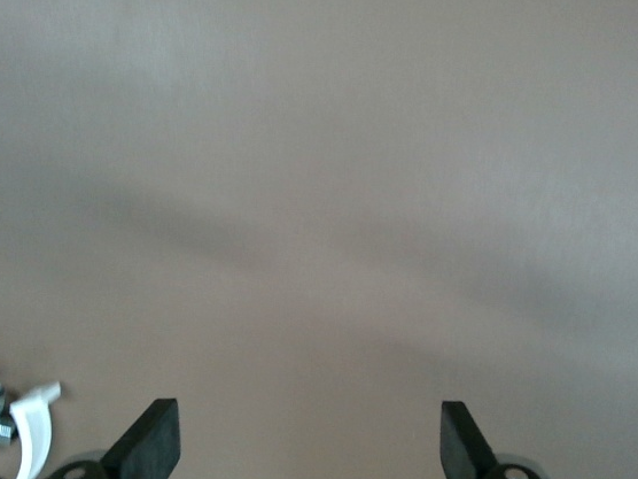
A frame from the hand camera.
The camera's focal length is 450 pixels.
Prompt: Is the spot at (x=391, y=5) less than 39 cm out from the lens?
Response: Yes.

